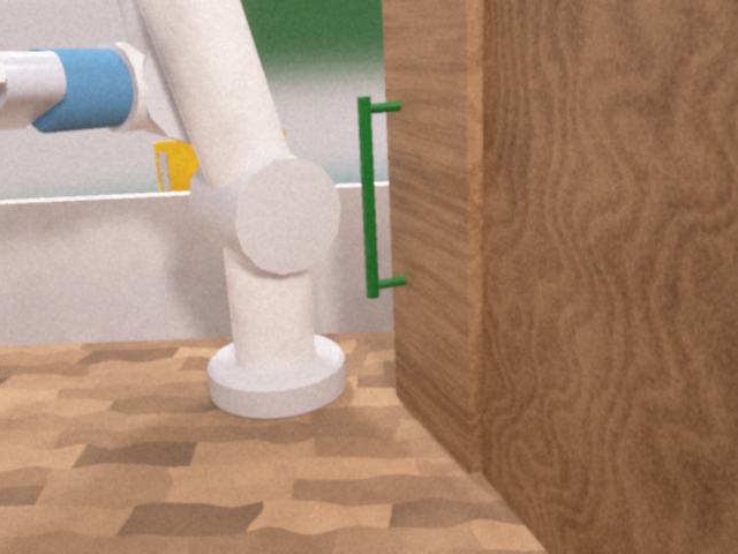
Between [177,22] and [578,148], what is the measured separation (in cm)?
34.2

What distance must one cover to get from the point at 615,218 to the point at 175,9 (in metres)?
0.38

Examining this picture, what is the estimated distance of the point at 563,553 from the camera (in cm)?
48.8

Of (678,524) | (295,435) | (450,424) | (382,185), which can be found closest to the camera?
(678,524)

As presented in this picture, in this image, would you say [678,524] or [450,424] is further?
[450,424]

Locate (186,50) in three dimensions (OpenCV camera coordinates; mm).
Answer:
(-145, -180, 595)

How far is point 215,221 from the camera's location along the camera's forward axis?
0.66 meters

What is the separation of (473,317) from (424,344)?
91 mm

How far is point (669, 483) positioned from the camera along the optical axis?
0.37 metres

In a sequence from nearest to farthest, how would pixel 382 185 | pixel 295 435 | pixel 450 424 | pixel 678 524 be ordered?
pixel 678 524
pixel 450 424
pixel 295 435
pixel 382 185

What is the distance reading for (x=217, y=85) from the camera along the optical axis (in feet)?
2.00

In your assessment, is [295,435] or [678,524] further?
[295,435]

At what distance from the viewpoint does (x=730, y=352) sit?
0.32 meters

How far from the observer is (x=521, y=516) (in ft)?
1.77

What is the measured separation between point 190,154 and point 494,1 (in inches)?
77.66

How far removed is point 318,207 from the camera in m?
0.67

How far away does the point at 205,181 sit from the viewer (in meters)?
0.68

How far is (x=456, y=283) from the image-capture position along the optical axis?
563 mm

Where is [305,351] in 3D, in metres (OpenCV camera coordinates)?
(-0.061, 0.071, 0.717)

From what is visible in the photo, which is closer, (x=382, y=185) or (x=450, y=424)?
(x=450, y=424)

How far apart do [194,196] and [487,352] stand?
31.6 centimetres

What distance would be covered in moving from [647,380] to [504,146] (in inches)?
7.10

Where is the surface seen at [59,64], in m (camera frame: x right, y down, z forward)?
(-0.239, -0.165, 0.576)
